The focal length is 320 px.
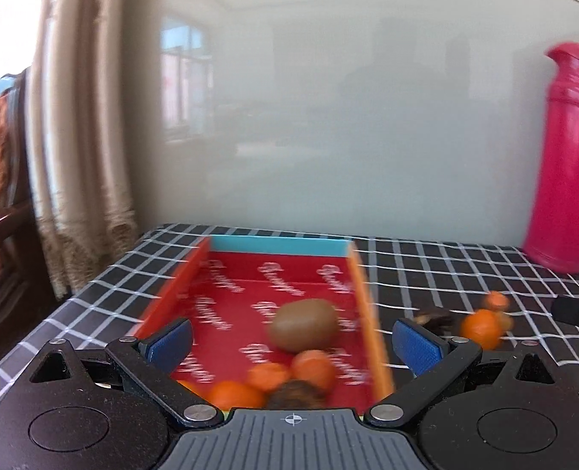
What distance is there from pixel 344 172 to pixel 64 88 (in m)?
0.53

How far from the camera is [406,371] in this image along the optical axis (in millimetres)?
241

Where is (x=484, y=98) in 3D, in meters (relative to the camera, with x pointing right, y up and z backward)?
(0.330, 0.234, -0.432)

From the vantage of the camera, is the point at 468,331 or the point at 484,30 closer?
the point at 468,331

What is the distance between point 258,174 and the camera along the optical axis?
55.9 cm

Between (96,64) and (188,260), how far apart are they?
455 mm

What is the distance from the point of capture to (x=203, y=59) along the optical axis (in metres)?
0.50

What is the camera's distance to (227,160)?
0.56 meters

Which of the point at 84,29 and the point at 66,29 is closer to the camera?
the point at 66,29

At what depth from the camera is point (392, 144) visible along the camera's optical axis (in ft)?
1.63

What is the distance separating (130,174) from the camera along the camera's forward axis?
0.61m

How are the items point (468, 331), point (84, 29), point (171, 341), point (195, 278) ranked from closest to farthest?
1. point (171, 341)
2. point (468, 331)
3. point (195, 278)
4. point (84, 29)

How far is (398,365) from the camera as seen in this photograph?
24.9 centimetres

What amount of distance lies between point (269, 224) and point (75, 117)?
430 mm

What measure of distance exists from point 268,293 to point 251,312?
0.134 ft

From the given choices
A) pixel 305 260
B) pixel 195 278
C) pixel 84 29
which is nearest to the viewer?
pixel 195 278

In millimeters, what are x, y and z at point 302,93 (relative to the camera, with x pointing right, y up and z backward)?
(21, 238, -497)

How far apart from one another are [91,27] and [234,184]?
1.445 feet

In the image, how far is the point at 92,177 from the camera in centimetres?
53.0

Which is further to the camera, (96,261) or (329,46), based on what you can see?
(96,261)

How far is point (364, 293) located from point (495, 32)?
51.4 cm

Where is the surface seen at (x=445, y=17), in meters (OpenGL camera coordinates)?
(0.260, 0.369, -0.396)

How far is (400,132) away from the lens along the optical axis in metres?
0.49
